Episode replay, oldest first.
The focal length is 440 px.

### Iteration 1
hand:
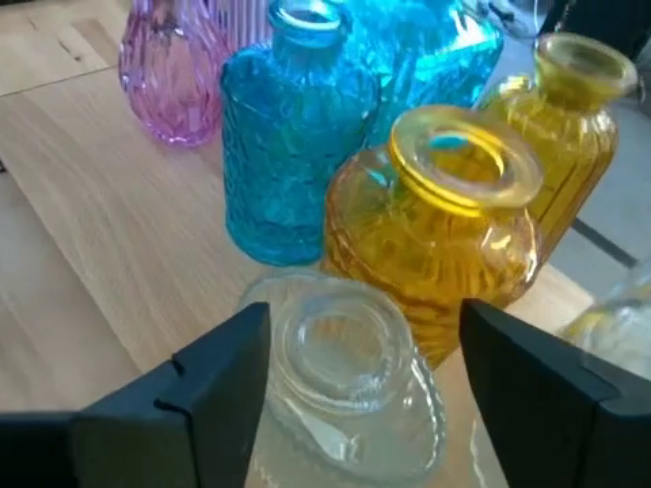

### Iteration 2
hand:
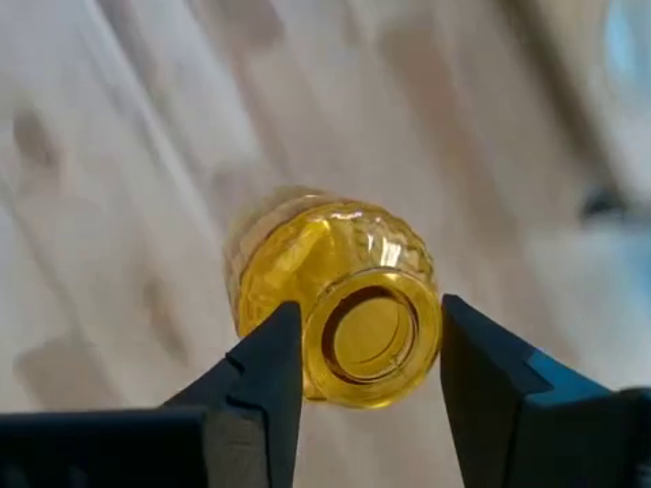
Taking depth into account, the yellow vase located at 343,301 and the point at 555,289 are 22.3 cm apart.
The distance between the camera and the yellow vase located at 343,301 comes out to 10.0 cm.
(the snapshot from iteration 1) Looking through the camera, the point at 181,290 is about 20.2 cm away.
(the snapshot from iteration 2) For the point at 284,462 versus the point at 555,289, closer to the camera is the point at 284,462.
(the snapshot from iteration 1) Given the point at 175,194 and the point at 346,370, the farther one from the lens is the point at 175,194.
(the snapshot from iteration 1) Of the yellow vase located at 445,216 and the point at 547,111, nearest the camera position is the yellow vase located at 445,216.
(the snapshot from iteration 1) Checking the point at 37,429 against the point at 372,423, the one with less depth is the point at 37,429.
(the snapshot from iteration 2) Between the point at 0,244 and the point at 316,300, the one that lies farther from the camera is the point at 0,244.
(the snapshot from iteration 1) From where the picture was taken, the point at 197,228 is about 22.6 cm away.
